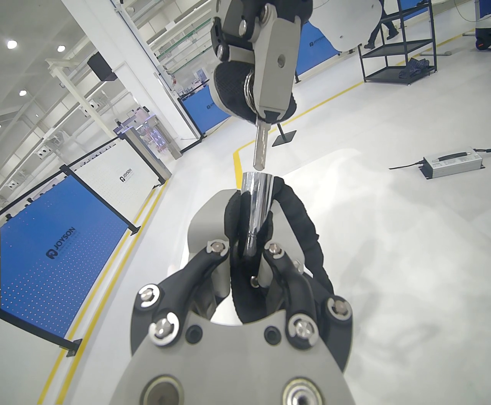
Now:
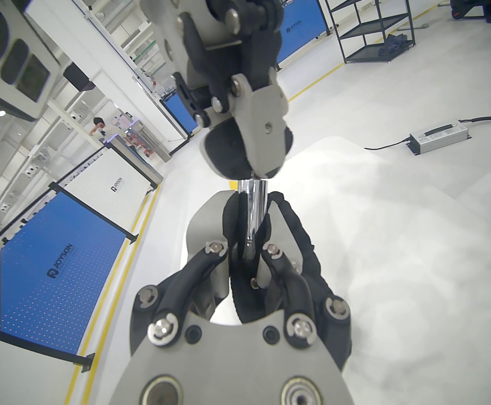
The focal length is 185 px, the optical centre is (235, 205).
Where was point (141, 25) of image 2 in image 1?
[168, 25]
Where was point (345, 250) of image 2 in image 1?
[352, 260]
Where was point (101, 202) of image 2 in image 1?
[109, 190]
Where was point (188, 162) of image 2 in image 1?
[197, 162]
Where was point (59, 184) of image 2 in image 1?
[69, 167]
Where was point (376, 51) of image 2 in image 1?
[397, 73]
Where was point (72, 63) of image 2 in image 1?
[97, 53]
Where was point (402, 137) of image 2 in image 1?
[415, 159]
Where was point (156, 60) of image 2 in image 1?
[178, 59]
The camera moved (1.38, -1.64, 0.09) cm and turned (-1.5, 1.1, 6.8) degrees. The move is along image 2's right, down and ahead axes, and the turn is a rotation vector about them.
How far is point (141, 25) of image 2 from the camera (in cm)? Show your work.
Same point in image 1: (168, 25)
Lens distortion: too large to triangulate
Depth ≈ 439.5 cm
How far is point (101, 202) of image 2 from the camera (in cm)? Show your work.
Same point in image 1: (109, 190)
Lens distortion: small
Without the rotation = (109, 190) rotated by (1.5, -1.1, -6.8) degrees = (102, 200)
Disparity in y = 200 - 202 = -2 px, too small to triangulate
Depth ≈ 251.1 cm
